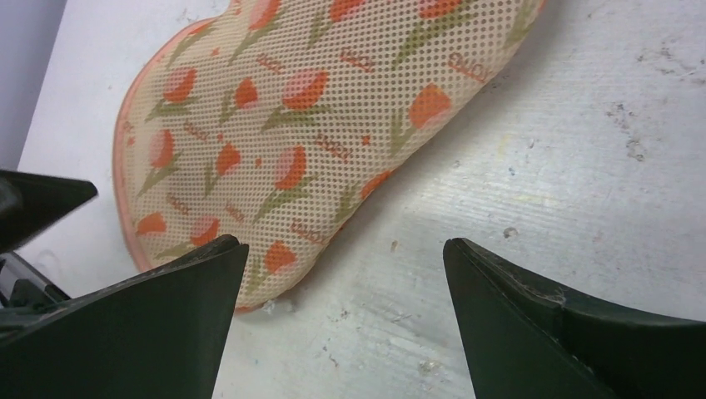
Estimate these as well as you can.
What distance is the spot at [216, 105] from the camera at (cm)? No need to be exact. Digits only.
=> 23
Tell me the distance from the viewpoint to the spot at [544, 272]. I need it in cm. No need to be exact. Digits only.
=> 17
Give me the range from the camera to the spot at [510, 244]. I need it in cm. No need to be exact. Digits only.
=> 18
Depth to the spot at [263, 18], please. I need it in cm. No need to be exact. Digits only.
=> 22
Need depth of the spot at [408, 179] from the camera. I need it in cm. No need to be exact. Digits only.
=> 21
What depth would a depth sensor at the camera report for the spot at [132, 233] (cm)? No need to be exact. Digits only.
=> 26
